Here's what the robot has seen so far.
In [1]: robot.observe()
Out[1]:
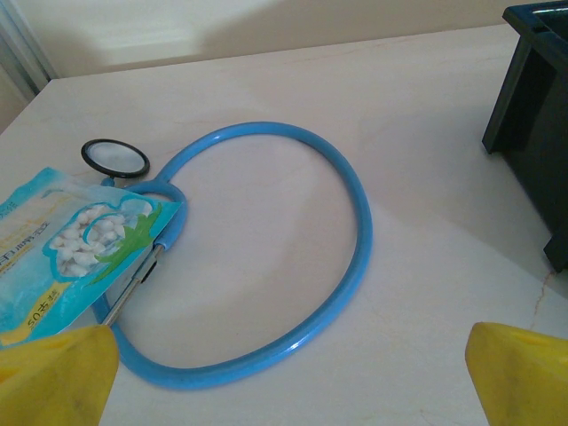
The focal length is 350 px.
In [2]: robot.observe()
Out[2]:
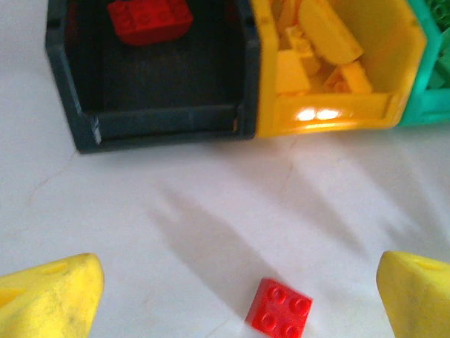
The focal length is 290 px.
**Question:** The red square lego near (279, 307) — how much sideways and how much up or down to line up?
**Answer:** right by 2.6 cm, then down by 8.9 cm

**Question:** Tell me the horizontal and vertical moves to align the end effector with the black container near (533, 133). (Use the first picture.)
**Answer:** right by 13.6 cm, then up by 2.9 cm

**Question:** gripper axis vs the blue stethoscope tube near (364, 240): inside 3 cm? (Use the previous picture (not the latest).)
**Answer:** nope

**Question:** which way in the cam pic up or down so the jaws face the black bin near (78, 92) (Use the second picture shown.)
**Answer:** up

